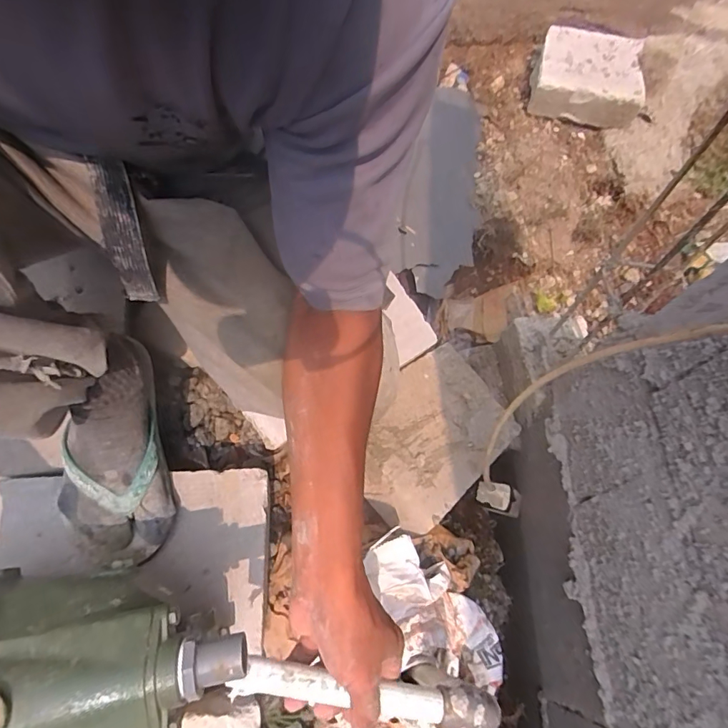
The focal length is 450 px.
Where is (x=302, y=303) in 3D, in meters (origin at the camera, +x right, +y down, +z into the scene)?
(-0.054, -0.053, 0.389)

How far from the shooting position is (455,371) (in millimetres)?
749

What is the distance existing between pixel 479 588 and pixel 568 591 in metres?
0.13

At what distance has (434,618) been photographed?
1.651 feet

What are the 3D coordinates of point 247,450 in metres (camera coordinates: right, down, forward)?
(-0.168, 0.125, 0.642)

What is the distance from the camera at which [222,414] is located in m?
0.66

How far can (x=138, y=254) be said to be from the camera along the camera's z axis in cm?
31.9

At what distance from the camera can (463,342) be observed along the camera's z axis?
86.6cm

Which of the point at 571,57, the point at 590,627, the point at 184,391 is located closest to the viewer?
the point at 590,627

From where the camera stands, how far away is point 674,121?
88.0 centimetres

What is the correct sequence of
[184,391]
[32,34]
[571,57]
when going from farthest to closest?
1. [571,57]
2. [184,391]
3. [32,34]

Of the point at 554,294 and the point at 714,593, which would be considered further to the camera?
the point at 554,294

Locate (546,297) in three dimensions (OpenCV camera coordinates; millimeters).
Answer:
(361, -131, 886)

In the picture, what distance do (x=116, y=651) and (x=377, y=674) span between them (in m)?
0.18

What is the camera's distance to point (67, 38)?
0.622 feet

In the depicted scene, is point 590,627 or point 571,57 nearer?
point 590,627

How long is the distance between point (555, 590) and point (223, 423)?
20.64 inches

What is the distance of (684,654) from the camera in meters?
0.39

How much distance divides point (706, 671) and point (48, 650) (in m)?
0.49

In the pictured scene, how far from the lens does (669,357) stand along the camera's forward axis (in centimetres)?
41.7

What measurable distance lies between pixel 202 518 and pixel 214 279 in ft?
0.88

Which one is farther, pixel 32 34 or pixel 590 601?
pixel 590 601

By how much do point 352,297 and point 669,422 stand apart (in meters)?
0.32
